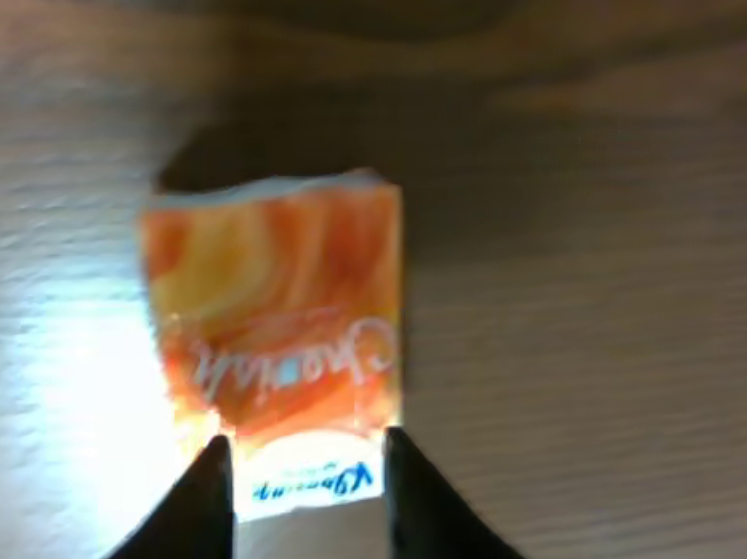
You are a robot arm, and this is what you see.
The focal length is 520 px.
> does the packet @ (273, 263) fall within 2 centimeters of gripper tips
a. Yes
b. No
b
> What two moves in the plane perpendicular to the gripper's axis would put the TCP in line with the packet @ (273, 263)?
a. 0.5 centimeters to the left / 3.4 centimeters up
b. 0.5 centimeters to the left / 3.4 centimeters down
a
